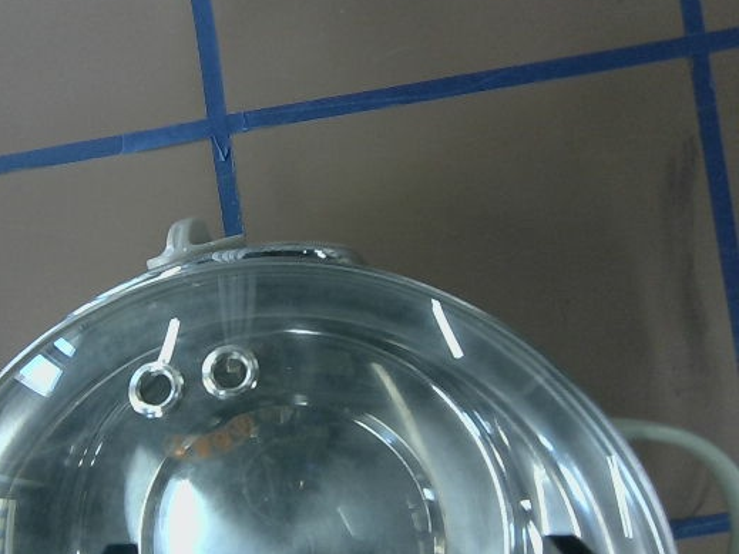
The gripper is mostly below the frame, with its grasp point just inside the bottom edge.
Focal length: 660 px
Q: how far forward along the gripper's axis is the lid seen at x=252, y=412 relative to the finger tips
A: 12.0 cm
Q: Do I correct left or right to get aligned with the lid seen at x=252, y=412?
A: left
